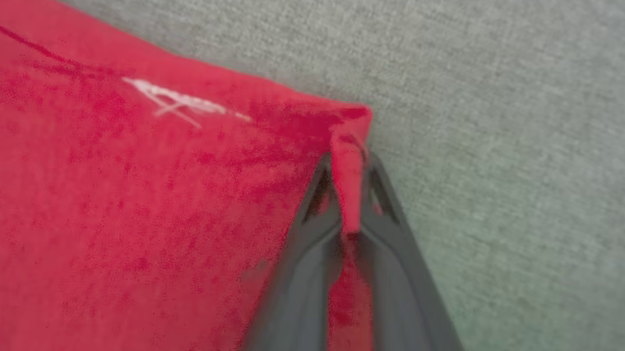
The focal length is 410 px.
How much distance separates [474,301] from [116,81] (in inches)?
3.96

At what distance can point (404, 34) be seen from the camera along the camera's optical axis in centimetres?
10.1

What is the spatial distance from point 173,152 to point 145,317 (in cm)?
3.6

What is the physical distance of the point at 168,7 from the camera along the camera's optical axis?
97mm

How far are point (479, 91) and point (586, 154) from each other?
0.117 ft

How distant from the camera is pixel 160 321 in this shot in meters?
0.092

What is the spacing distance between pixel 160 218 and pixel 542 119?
0.100 m

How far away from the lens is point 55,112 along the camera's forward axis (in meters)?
0.090

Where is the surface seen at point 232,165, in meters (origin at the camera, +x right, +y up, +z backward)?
(-0.018, 0.002, -0.093)

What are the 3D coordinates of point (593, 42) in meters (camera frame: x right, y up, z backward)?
(0.081, 0.038, -0.105)

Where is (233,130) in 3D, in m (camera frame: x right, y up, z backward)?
(-0.018, 0.011, -0.093)

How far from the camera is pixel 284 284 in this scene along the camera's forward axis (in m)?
0.067

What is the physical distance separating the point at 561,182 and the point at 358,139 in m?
0.059

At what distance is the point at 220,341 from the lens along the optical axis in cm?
9.3

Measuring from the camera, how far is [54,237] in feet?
0.297

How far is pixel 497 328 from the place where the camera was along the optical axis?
10.3 centimetres

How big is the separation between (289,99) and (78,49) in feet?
0.155

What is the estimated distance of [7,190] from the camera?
90mm
